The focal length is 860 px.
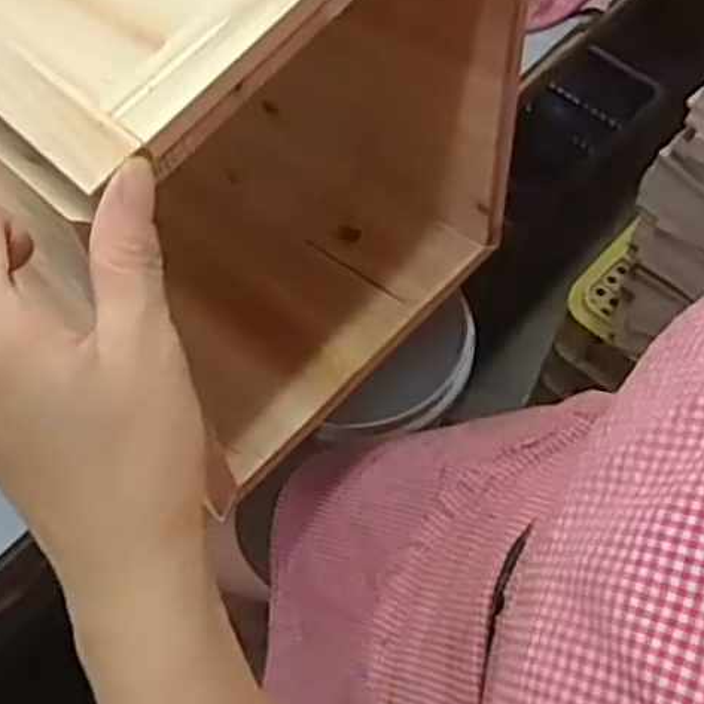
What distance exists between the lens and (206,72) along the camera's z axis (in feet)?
0.960

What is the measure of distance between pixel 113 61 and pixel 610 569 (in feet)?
0.796

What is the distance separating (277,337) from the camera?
0.533 metres

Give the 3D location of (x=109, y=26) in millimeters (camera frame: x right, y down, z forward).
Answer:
(-92, -124, 324)

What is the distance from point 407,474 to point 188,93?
375 millimetres

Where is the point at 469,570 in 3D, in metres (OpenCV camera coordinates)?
(0.065, 0.121, 0.478)

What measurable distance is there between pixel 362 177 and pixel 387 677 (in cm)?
32.2

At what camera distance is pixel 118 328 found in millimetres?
260

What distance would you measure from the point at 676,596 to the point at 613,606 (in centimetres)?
1.9

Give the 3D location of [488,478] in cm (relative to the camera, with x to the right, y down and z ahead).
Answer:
(8.9, 8.2, 55.7)

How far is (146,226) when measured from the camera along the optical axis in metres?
0.272

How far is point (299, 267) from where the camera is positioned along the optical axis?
54.9cm

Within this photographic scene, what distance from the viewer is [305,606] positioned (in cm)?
64.2

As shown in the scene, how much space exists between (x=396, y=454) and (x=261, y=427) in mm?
154

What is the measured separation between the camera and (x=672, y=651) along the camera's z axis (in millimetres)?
215

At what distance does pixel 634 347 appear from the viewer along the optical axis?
96.0cm

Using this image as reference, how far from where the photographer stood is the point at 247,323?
1.778 ft
